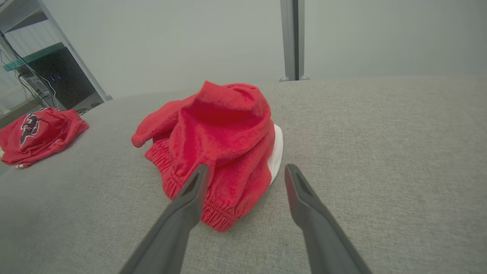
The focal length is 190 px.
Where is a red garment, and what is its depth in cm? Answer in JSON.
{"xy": [210, 128], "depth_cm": 15.8}
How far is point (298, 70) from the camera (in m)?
0.660
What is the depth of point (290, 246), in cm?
15.0
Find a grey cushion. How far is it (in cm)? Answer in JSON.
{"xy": [386, 134], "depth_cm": 21.1}
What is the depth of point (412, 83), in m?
0.288
